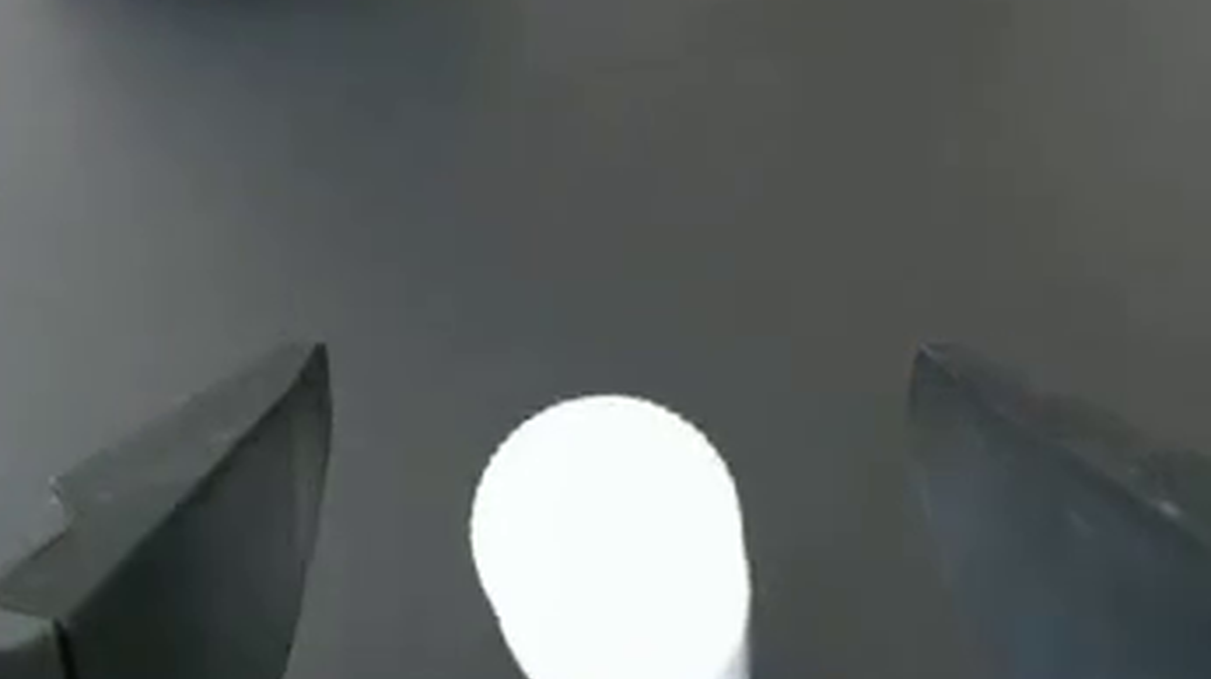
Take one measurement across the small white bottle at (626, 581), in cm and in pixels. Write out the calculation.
True size ≈ 3.0 cm
Edge pixels: (488, 600), (745, 566)
Apparent size = √((745 − 488)² + (600 − 566)²) = 259 px
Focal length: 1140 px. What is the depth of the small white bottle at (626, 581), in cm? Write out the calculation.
Distance = focal length × true size ÷ apparent size = 1140 × 3.0 ÷ 259 = 13.2 cm
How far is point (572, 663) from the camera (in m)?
0.129
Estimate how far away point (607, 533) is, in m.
0.130
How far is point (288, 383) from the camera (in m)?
0.095
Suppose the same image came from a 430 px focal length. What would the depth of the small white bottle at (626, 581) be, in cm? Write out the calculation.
Distance = focal length × true size ÷ apparent size = 430 × 3.0 ÷ 259 = 5.0 cm
